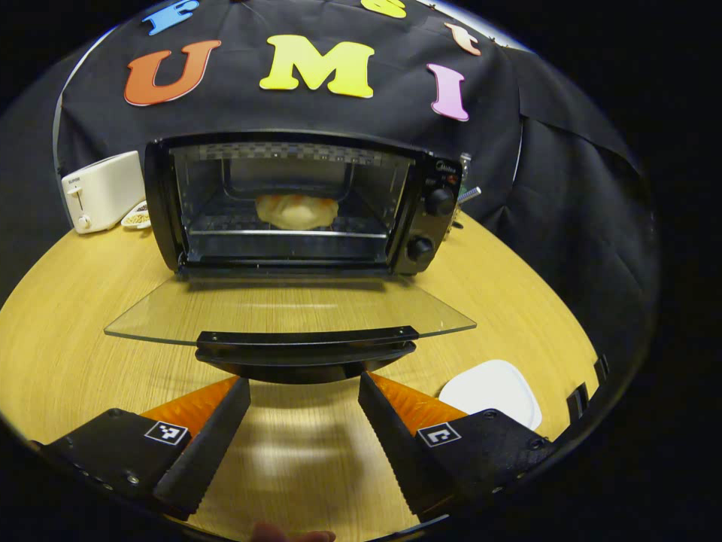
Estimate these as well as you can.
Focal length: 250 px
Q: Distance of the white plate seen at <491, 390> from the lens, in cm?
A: 19.5
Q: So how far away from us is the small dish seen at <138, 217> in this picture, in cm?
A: 30.8
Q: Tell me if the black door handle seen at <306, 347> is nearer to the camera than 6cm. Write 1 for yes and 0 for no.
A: 0
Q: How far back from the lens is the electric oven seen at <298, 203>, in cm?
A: 24.3
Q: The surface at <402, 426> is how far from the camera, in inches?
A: 3.2
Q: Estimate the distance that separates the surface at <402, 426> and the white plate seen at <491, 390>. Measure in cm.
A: 17.8
